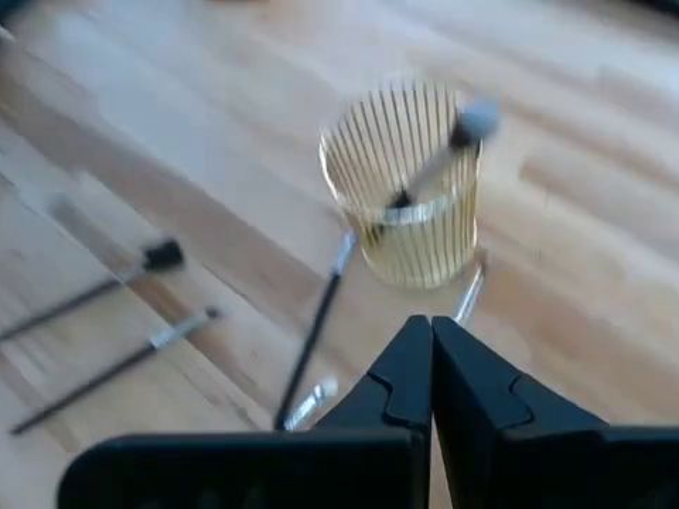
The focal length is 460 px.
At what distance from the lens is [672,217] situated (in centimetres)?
27.4

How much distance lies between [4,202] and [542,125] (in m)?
0.43

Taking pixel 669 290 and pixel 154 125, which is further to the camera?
pixel 154 125

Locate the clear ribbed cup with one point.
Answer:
(402,180)

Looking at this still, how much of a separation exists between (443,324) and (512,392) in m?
0.03

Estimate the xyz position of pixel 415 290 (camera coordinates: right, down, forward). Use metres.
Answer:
(0.050, 0.023, 0.296)

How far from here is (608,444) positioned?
34 millimetres

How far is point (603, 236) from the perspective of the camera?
28.0 cm

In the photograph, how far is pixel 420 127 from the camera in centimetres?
25.3

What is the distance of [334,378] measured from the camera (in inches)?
11.26

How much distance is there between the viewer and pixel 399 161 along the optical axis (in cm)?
27.2

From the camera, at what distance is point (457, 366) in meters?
0.08

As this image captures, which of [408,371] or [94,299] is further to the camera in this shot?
[94,299]

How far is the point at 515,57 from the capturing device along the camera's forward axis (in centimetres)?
34.9

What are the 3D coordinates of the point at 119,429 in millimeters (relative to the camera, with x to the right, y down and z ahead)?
(-138, 111, 306)

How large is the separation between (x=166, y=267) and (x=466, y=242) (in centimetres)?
21.3

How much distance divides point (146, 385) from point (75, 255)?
124mm

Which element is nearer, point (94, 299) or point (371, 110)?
point (371, 110)
